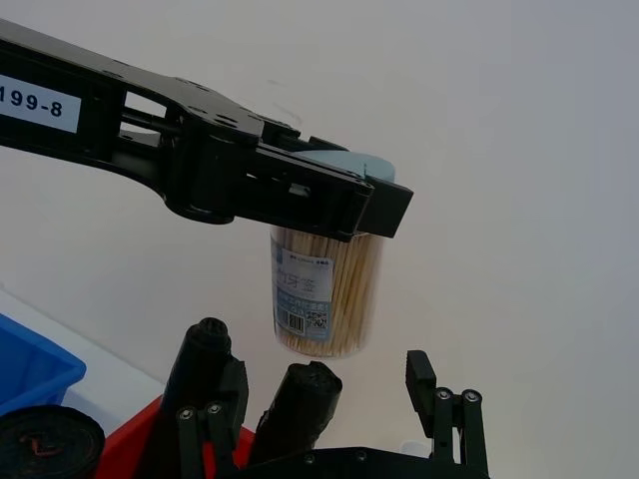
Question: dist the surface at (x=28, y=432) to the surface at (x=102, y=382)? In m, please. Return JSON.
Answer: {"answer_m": 0.310}

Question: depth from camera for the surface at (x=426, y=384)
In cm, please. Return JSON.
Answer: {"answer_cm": 12.6}

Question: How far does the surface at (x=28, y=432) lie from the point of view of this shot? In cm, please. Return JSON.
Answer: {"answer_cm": 15.9}

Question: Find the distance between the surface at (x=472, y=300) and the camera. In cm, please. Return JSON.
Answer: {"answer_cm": 39.1}

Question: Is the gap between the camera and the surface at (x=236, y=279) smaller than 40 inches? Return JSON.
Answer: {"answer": true}

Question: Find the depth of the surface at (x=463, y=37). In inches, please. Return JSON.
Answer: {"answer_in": 14.6}

